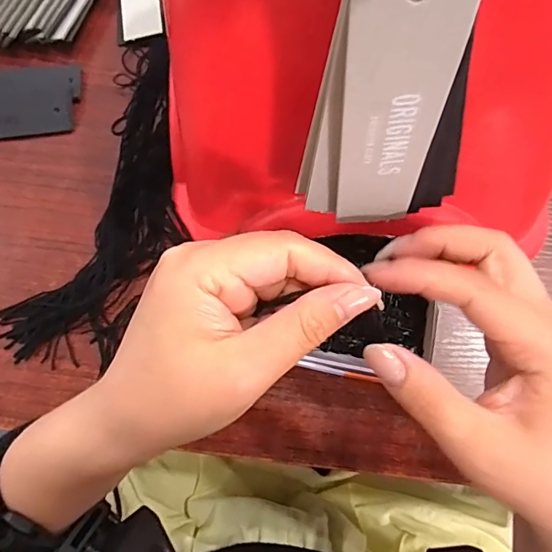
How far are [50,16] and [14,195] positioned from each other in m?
0.149

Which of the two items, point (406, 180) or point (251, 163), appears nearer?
point (406, 180)

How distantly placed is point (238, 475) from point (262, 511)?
5.7 cm

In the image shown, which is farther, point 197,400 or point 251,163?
point 251,163

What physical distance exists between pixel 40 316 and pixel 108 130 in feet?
0.474

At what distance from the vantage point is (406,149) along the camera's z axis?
0.157 meters

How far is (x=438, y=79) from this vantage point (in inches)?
5.01

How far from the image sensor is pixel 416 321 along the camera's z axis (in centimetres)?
29.5

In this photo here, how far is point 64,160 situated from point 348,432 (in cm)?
27.7

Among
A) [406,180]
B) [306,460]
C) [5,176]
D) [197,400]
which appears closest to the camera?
[197,400]

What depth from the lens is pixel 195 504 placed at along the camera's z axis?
45.0 cm

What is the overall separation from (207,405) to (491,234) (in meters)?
0.127

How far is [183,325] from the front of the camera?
15.6 centimetres

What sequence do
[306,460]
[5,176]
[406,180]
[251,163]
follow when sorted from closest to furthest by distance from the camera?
[406,180], [251,163], [306,460], [5,176]

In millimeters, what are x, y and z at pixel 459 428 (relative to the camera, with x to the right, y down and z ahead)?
(63, 51, 158)

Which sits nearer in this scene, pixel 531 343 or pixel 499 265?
pixel 531 343

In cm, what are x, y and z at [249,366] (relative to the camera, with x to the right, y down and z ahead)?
(-0.8, 2.9, 15.4)

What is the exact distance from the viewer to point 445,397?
0.158 m

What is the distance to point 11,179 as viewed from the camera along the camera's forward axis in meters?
0.351

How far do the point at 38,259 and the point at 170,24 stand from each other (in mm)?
203

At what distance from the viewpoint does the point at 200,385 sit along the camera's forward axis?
0.153 metres

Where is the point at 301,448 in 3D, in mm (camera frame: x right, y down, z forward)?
(17, 104, 289)

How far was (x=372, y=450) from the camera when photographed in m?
0.285
